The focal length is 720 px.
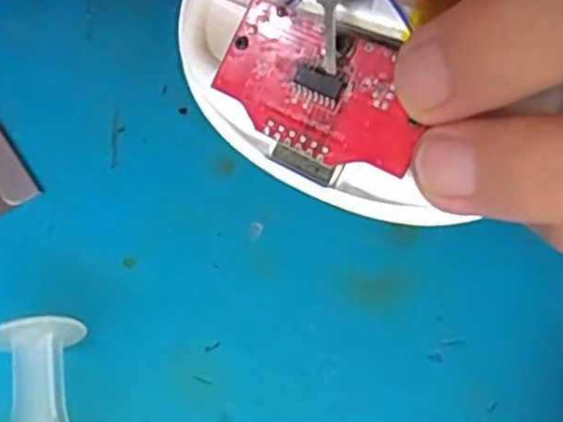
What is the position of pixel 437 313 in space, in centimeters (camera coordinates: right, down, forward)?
(3.1, 2.0, 14.3)

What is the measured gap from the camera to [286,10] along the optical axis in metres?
0.136

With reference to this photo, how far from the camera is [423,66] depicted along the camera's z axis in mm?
114

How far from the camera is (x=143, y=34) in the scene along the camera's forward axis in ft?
0.560

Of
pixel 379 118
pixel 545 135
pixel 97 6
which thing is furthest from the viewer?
pixel 97 6

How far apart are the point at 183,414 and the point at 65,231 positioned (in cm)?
4.4

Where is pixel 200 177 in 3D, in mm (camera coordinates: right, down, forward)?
(-17, -7, 154)

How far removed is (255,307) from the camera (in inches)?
5.54

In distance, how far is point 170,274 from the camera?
0.142 m

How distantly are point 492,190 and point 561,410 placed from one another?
47 millimetres

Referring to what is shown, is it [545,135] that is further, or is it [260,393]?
[260,393]

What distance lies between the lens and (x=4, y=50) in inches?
6.52

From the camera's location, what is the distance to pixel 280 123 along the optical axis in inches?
5.30

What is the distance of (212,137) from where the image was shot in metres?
0.158

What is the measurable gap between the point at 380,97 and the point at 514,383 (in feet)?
0.192

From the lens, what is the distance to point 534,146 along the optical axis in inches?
4.05

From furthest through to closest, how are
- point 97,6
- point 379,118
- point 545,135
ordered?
point 97,6 → point 379,118 → point 545,135

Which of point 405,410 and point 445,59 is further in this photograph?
point 405,410

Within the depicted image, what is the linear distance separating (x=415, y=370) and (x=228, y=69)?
0.068 metres

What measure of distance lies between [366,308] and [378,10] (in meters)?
0.057

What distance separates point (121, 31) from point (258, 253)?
2.63 inches

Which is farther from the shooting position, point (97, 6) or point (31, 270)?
point (97, 6)

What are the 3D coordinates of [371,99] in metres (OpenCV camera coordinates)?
(0.016, -0.020, 0.128)
